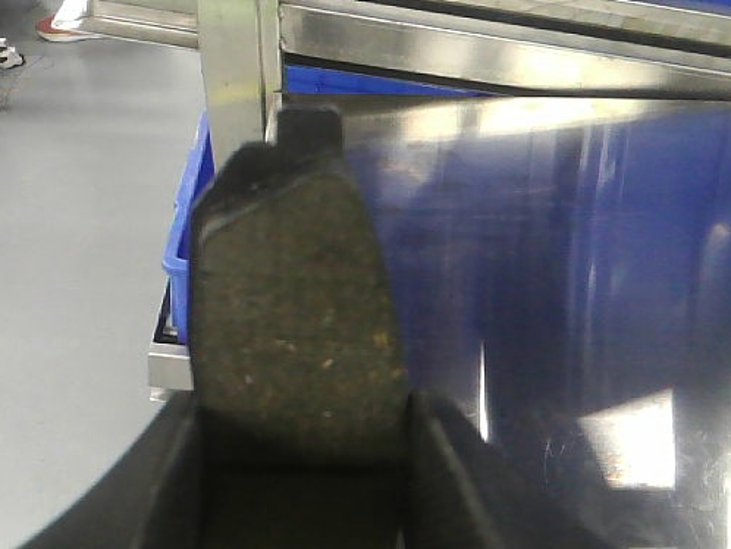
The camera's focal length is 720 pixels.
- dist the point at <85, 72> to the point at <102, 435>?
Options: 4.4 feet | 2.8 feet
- 4.4 feet
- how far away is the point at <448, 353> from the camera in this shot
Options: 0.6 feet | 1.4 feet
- 1.4 feet
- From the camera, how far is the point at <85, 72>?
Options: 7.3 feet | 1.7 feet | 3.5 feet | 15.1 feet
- 7.3 feet
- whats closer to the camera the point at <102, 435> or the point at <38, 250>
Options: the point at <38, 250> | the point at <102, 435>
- the point at <102, 435>
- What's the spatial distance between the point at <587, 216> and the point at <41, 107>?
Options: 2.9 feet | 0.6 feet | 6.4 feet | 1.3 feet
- 6.4 feet
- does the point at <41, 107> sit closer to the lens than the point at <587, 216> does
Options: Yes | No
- No
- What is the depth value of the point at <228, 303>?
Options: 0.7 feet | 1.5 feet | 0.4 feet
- 0.4 feet
